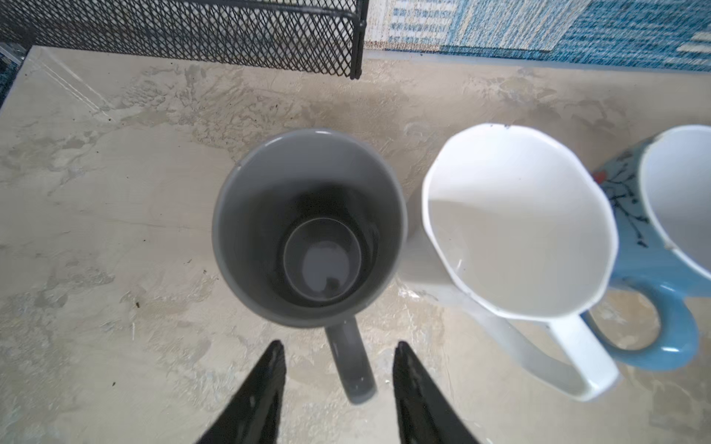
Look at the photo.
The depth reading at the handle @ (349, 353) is 0.10 m.
